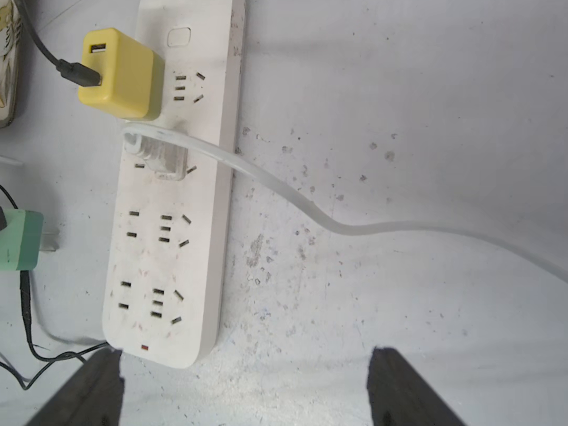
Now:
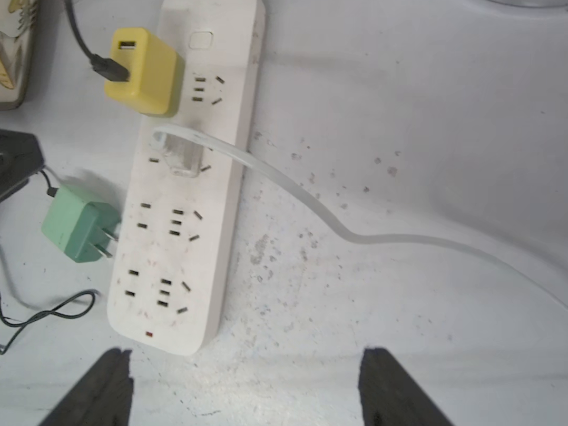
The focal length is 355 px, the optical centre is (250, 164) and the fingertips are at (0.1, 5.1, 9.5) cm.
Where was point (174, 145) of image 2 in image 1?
[152, 148]
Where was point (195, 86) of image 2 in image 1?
[176, 85]
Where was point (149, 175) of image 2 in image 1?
[135, 182]
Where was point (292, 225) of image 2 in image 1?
[287, 222]
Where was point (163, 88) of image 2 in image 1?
[141, 89]
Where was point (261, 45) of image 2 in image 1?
[242, 36]
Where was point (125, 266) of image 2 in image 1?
[117, 278]
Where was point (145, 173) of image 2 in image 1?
[131, 180]
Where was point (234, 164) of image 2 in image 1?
[220, 162]
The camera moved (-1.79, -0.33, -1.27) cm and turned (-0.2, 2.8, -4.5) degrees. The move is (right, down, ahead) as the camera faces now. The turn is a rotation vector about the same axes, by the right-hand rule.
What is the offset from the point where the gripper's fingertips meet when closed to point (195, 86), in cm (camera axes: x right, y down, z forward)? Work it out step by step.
Match in image 1: (176, 85)
Lens distortion: small
With the camera's turn undone = (176, 85) rotated by (0.2, -2.8, 4.5) degrees = (164, 77)
Shift in x = 164 - 195 = -31 px
Pixels from centre = 164 - 250 = -86 px
Depth = (focal length × move right - pixels from centre × move ahead) / shift = (355 × (-1.79) - (-86) × (-1.27)) / (-31) = (-635.45 - 109.22) / (-31) = -744.67 / (-31) = 24.0 cm
Right of the camera ≈ -3.7 cm
Down from the camera ≈ -4.9 cm
Offset = (right, down, depth) - fingertips = (-3.7, -4.9, 24.0) - (0.1, 5.1, 9.5) = (-3.8, -10.0, 14.5) cm
If I closed now, would that point be between the fingertips? no
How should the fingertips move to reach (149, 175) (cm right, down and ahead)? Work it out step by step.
Match in image 1: (135, 182)
Lens distortion: small
With the camera's turn undone = (135, 182) rotated by (0.2, -2.8, 4.5) degrees = (115, 171)
Shift in x = 115 - 149 = -34 px
Pixels from centre = 115 - 250 = -135 px
Depth = (focal length × move right - pixels from centre × move ahead) / shift = (355 × (-1.79) - (-135) × (-1.27)) / (-34) = (-635.45 - 171.45) / (-34) = -806.9 / (-34) = 23.7 cm
Right of the camera = (x - centre x) × depth / focal length = (149 - 250) × 23.7 / 355 = -6.7 cm
Down from the camera = (y - centre y) × depth / focal length = (175 - 164) × 23.7 / 355 = 0.7 cm
Offset = (right, down, depth) - fingertips = (-6.7, 0.7, 23.7) - (0.1, 5.1, 9.5) = (-6.8, -4.4, 14.2) cm
If I closed now, would that point be between the fingertips? no
